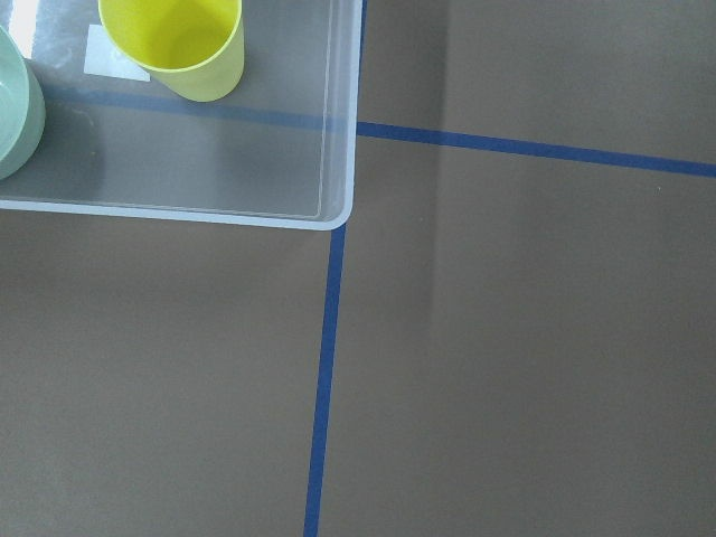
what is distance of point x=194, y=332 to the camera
36.3 cm.
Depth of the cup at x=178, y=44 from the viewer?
36.1 cm.
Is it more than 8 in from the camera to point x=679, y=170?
Yes.
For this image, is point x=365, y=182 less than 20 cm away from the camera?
No.
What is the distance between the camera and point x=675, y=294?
39.9 cm.
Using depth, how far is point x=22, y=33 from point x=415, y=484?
42.0 cm.
